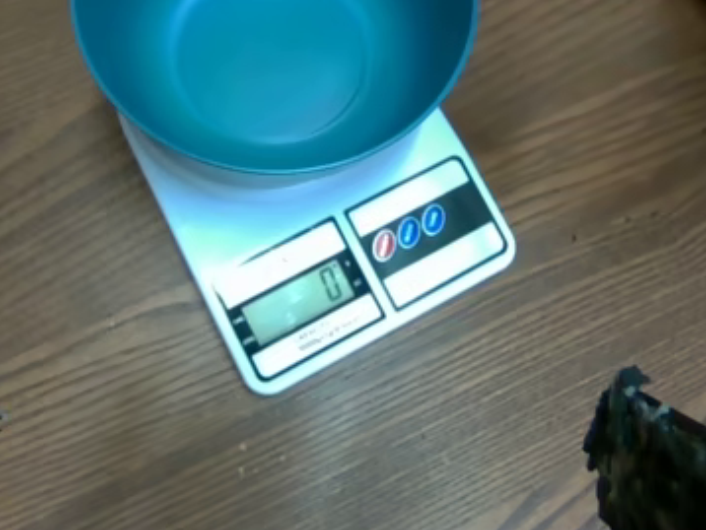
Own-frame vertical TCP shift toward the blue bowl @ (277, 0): up
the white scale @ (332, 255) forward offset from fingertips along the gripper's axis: 20.0 cm
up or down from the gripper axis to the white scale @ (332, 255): down
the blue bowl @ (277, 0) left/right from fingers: 1.0 cm to the left
